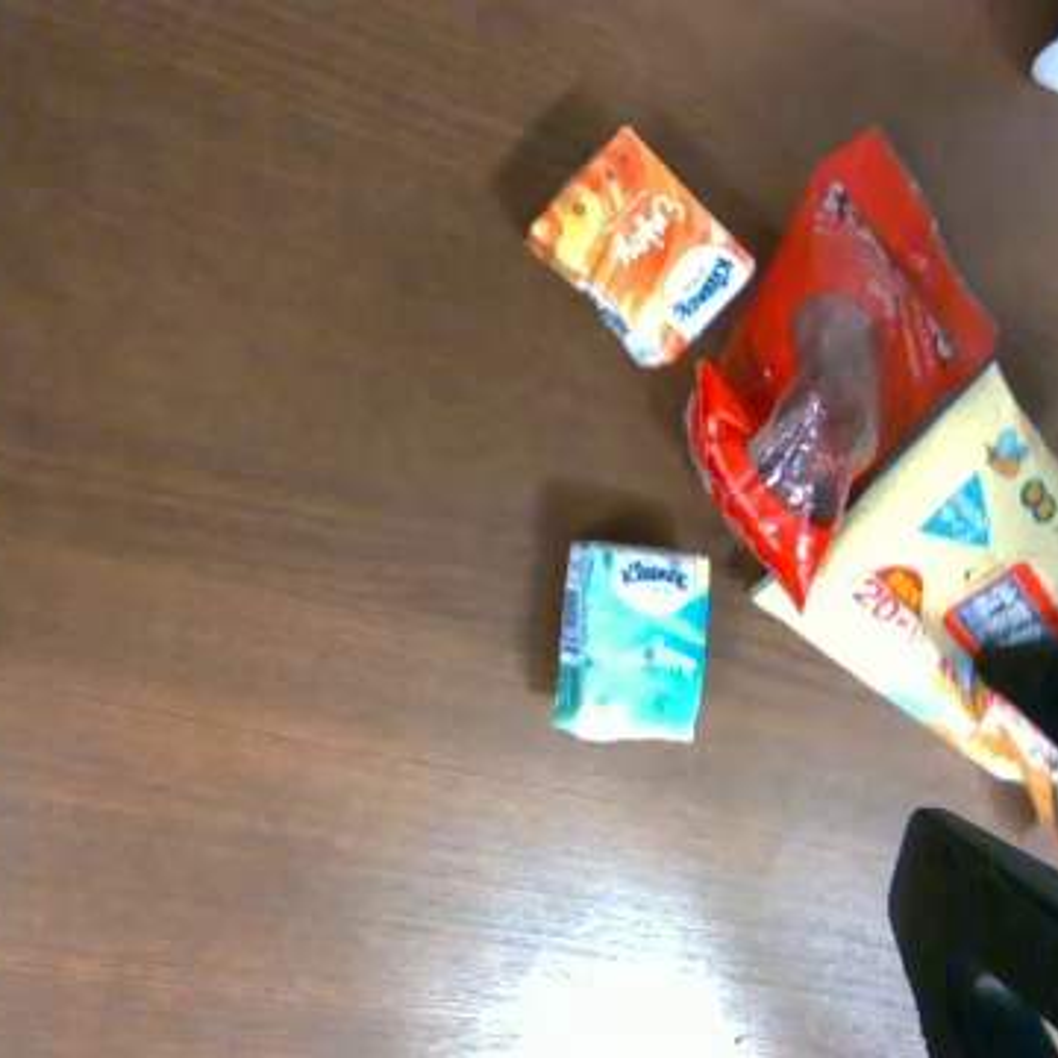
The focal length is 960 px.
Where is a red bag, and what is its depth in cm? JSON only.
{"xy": [862, 339], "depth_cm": 36.9}
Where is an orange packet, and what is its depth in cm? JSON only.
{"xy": [627, 236], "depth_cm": 35.1}
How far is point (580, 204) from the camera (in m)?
0.347
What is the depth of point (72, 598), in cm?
35.5
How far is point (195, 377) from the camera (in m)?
0.355
